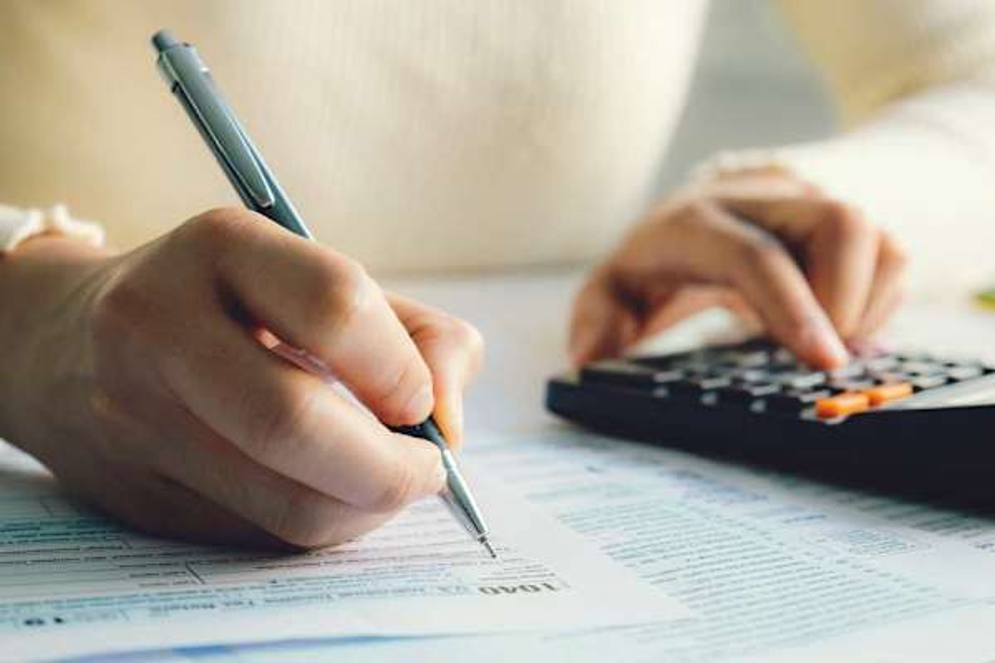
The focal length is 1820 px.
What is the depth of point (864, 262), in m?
0.56
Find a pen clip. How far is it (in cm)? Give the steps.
Position in the image: (216, 123)
Edges: (169, 47), (267, 208)
Apparent size = √((267 − 169)² + (208 − 47)²) = 188 px
True size ≈ 4.1 cm
Depth = focal length × true size ÷ apparent size = 1820 × 4.1 ÷ 188 = 39.7 cm
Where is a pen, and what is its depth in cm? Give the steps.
Position in the image: (282, 214)
Edges: (158, 35), (491, 552)
Apparent size = √((491 − 158)² + (552 − 35)²) = 615 px
True size ≈ 13.5 cm
Depth = focal length × true size ÷ apparent size = 1820 × 13.5 ÷ 615 = 40.0 cm
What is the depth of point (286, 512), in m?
0.37
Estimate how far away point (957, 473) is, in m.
0.42
